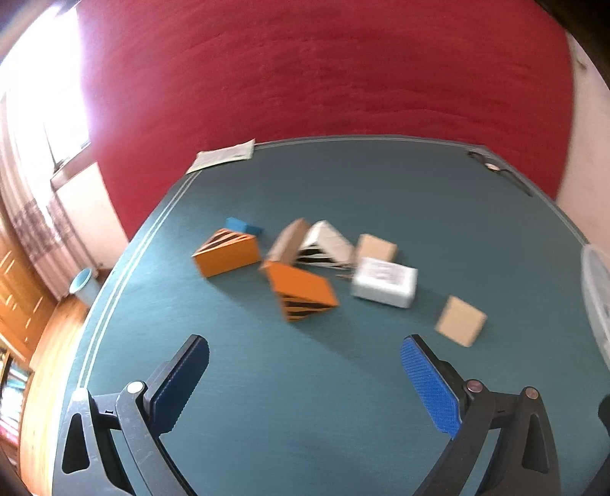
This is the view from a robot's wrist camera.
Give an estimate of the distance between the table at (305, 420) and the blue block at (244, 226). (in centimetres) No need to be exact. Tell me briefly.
About 18 cm, straight-line.
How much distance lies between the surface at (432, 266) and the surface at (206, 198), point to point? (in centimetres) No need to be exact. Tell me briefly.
The distance is about 32 cm.
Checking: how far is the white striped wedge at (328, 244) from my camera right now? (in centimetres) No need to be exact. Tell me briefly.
19 cm from the camera.
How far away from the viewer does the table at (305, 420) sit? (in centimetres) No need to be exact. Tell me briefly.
The camera is 12 cm from the table at (305, 420).
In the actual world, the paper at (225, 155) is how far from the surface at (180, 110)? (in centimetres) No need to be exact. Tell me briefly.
~21 cm
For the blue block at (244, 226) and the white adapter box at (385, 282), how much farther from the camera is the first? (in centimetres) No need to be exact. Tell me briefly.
The gap is 7 cm.
